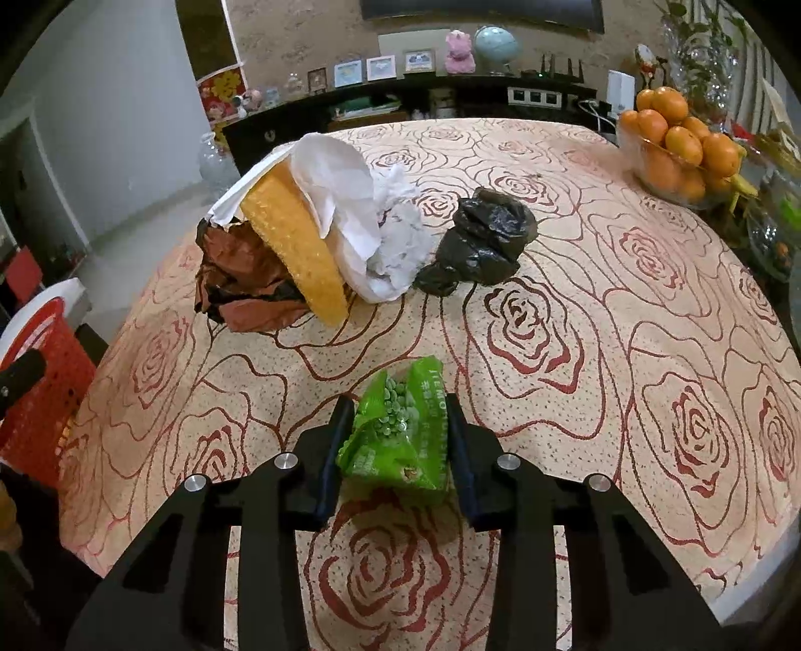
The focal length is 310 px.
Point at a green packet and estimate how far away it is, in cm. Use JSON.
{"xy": [396, 443], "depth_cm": 9.9}
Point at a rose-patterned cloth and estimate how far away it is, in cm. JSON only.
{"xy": [632, 353], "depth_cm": 13.5}
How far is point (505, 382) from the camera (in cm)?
14.0
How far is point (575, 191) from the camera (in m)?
0.255
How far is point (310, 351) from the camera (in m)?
0.168
